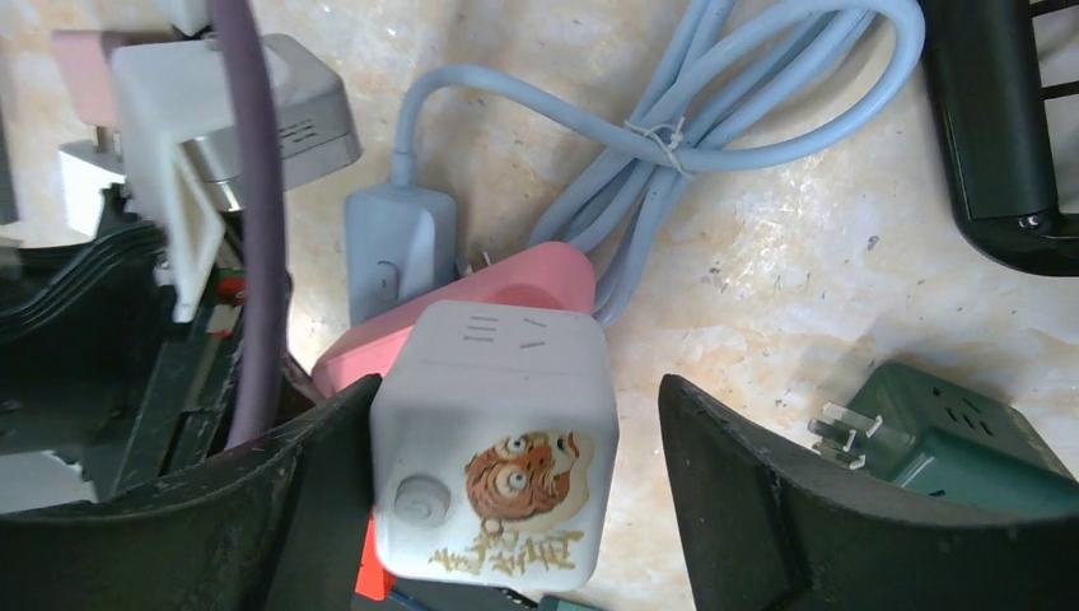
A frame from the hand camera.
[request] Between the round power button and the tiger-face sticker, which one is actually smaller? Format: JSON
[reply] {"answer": "round power button"}
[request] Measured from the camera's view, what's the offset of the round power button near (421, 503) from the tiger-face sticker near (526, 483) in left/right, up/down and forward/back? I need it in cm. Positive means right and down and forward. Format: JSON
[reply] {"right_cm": -2.2, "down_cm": 0.5, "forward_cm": 0.2}
